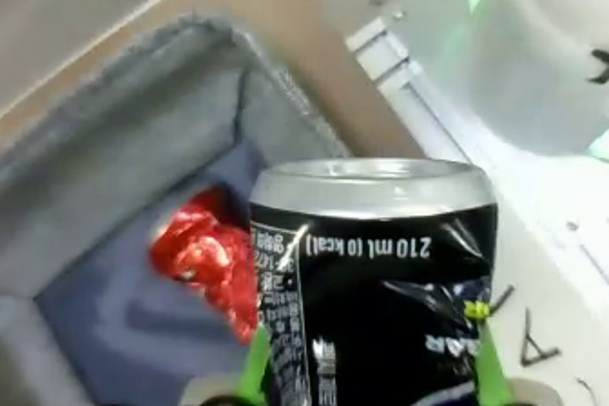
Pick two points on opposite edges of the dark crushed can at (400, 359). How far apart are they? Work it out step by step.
True span: about 4.2 cm
Edges: (270, 359), (473, 359)
Span in pixels = 473 - 270 = 203 px
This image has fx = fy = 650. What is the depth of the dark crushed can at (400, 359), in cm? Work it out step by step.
Depth = focal length * true span / span in pixels = 650 * 4.2 / 203 = 13.4 cm
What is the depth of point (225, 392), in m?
0.126
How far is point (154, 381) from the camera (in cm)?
30.6
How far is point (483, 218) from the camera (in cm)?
13.3
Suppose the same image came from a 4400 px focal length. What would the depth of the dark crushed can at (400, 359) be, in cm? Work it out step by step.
Depth = focal length * true span / span in pixels = 4400 * 4.2 / 203 = 91.0 cm
